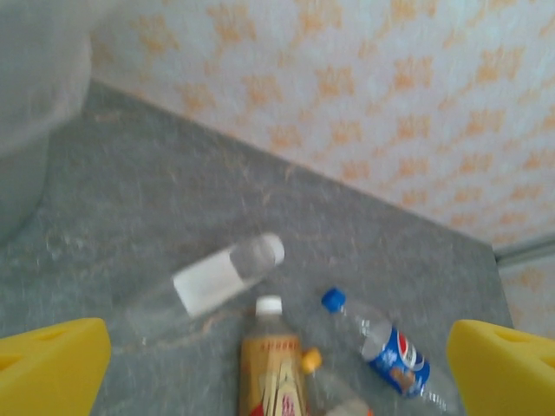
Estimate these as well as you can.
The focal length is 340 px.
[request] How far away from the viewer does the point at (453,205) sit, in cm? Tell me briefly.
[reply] The point at (453,205) appears at a camera distance of 65.5 cm.
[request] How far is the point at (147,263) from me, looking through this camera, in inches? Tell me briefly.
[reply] Looking through the camera, the point at (147,263) is about 15.1 in away.
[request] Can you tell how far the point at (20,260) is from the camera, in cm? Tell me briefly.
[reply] Seen from the camera, the point at (20,260) lies at a depth of 32.5 cm.
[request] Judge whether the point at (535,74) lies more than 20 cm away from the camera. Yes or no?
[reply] Yes
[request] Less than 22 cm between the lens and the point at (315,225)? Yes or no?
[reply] No
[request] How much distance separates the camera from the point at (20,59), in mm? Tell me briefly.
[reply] The estimated depth of the point at (20,59) from the camera is 140 mm.
